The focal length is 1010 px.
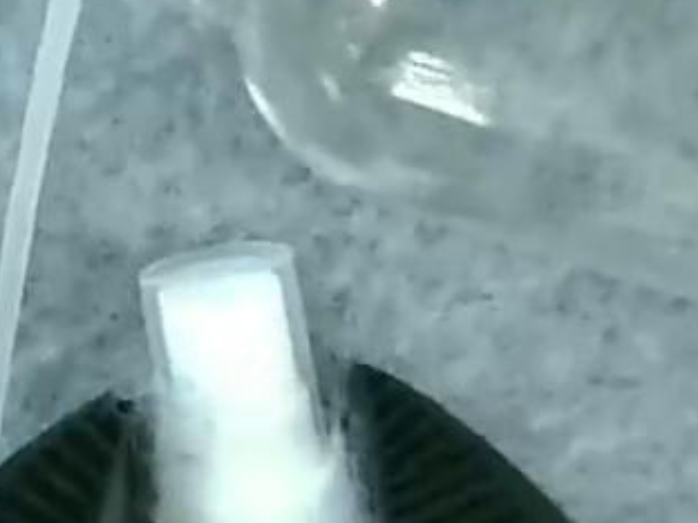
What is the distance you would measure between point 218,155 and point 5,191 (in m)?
0.026

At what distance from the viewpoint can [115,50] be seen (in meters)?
0.113

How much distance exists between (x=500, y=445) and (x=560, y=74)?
0.045m

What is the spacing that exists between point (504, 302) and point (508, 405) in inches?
0.52

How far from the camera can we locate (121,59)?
0.371ft

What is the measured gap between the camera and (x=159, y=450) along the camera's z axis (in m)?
0.118

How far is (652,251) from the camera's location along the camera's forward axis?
12.1 cm

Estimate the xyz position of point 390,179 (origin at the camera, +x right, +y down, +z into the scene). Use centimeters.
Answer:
(0.5, -0.9, 11.8)

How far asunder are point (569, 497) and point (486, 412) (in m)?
0.015

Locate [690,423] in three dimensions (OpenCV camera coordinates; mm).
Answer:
(41, 19, 127)

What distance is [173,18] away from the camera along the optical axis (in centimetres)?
11.2

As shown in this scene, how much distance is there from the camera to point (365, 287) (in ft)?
0.398

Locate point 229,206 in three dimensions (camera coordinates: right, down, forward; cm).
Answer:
(-1.4, -0.6, 11.8)

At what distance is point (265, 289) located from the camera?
0.377 ft

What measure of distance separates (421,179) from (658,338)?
3.4 cm

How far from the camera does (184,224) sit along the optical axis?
4.68 inches

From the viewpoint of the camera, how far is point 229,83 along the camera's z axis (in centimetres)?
11.4

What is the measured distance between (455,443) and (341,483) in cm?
1.5
